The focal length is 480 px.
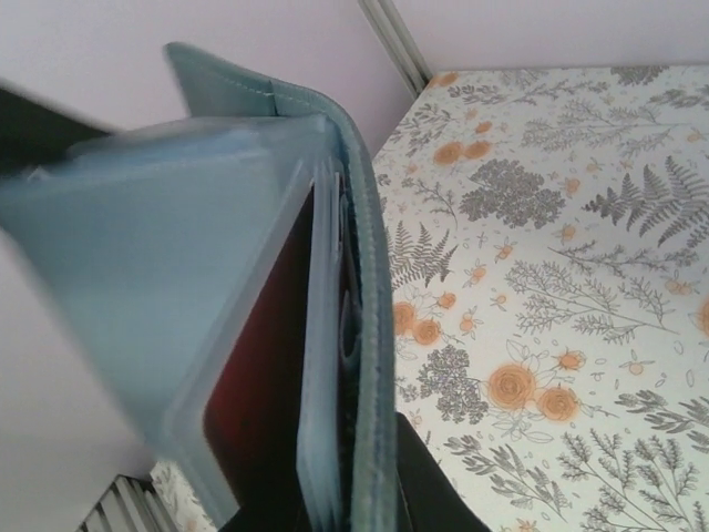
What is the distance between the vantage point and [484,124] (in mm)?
614

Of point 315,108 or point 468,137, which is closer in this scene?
point 315,108

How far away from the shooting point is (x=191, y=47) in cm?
53.8

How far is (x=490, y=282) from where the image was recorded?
0.484 metres

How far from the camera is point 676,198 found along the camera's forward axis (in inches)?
16.71

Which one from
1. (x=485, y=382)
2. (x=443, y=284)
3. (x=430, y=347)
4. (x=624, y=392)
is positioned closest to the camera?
(x=624, y=392)

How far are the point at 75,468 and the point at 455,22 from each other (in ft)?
2.490

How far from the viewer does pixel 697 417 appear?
0.332 meters

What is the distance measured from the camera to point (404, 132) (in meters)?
0.700

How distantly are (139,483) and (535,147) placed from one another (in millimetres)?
562

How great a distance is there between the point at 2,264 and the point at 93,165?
0.474 metres

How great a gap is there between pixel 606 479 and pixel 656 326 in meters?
0.126

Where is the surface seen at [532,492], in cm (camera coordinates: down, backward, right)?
(3.8, -8.0, 3.0)

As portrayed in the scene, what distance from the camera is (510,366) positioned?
425mm

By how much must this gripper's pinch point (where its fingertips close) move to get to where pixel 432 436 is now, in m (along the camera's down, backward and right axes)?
(0.119, -0.333, 0.070)

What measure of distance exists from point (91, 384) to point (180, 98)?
0.358m

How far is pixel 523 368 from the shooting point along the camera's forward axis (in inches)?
16.43

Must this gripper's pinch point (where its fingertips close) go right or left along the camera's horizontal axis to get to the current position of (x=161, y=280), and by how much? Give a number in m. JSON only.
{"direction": "left", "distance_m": 0.050}

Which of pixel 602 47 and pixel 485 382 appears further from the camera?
pixel 602 47

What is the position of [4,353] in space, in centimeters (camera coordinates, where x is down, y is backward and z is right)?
(9.3, -50.0, -37.5)

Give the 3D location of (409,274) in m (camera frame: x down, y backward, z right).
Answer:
(0.010, -0.547, 0.063)

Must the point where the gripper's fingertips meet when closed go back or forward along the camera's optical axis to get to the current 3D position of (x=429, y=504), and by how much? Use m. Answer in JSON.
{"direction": "back", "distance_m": 0.035}

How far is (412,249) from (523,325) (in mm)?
170

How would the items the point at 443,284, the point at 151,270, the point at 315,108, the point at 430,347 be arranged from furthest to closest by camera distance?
the point at 443,284, the point at 430,347, the point at 151,270, the point at 315,108

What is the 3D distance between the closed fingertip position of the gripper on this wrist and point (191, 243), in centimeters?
5.9

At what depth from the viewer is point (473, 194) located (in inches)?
22.06

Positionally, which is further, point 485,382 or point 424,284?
point 424,284
